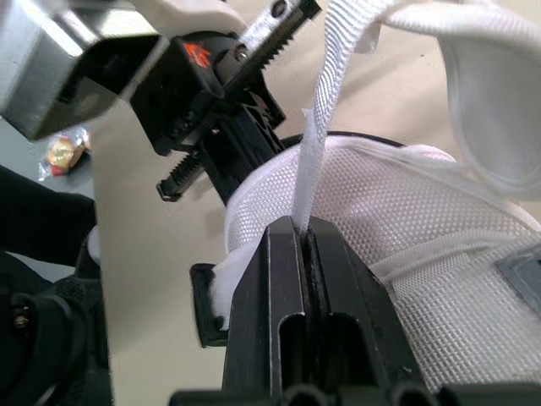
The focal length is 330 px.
I'd like to know which is nearer the camera: pixel (261,162) or pixel (286,307).
pixel (286,307)

Pixel (215,123) and pixel (286,307): distance (cm)? Leave out the unit.
9.7

Guess how far pixel (409,98) is from the lens. (Unit: cm) Leave out the unit.
17.5

What's the distance to pixel (169,146) from the camera position (cm)? Leave out the unit.
13.4

In this picture, how far from the camera is pixel (302,234) (cm)? Leave out the unit.
9.4

Is the camera closer to pixel (483,264) than to pixel (215,123)? Write 1 for yes and 0 for no.
1

